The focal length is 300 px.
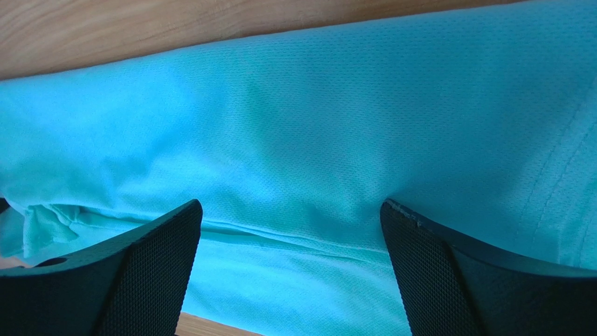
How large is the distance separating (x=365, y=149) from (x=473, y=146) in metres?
0.043

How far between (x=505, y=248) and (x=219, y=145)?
0.491ft

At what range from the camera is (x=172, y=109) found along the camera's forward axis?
17.0 cm

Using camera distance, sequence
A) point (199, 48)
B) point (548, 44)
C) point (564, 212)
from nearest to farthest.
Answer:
1. point (548, 44)
2. point (564, 212)
3. point (199, 48)

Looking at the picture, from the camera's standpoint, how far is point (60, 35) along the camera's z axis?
18.2cm

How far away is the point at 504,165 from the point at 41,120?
30.0 centimetres

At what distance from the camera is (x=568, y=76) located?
9.6cm

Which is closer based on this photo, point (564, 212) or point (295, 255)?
point (564, 212)

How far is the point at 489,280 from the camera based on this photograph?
0.217 ft

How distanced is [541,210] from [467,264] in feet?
0.235

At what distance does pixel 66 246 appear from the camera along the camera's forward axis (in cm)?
29.0

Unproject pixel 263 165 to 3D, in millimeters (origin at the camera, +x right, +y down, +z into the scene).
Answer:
(-17, -1, 166)

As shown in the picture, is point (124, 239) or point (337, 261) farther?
point (337, 261)

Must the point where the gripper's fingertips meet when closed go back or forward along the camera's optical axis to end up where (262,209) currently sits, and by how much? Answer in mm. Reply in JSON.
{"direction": "forward", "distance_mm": 29}

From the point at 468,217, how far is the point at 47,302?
146 mm

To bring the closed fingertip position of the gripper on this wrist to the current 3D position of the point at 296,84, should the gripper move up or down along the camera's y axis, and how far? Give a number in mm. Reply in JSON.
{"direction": "up", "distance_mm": 54}

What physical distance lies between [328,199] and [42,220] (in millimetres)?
276

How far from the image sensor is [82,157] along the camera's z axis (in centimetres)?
23.0

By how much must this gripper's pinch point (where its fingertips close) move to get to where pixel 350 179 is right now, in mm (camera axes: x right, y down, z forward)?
(28, -11, 0)

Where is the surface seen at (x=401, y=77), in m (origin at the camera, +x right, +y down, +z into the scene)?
(0.041, -0.035, 0.116)

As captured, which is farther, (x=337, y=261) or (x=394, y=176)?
(x=337, y=261)

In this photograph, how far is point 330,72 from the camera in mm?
126

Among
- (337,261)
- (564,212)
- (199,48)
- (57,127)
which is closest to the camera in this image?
(564,212)

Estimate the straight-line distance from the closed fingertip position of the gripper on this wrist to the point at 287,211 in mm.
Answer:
25

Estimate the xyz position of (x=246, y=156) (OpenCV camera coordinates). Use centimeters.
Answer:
(-2.7, -0.6, 16.7)

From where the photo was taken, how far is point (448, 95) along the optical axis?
0.369 ft

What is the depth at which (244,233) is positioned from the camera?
0.203 metres
